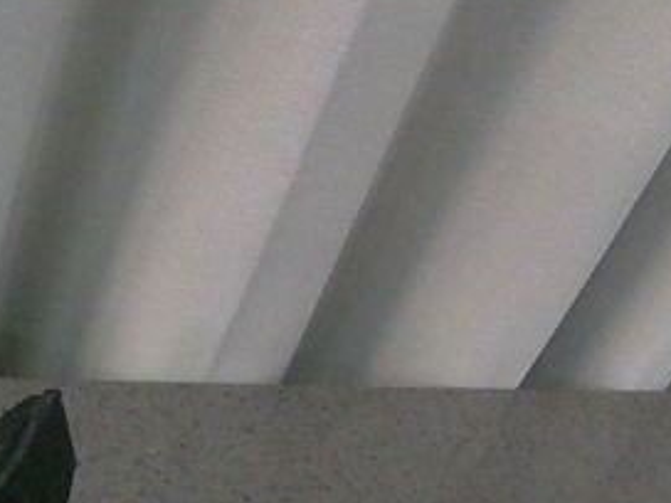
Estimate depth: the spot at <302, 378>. From the viewpoint of this photo, the spot at <302, 378> is 56.1 centimetres away.
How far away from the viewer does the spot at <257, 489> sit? From the viewpoint of this photo, the spot at <257, 489> is 44.9 centimetres away.
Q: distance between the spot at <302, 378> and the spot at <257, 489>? A straight line from the spot at <302, 378> to the spot at <257, 489> would be 11.9 centimetres long.
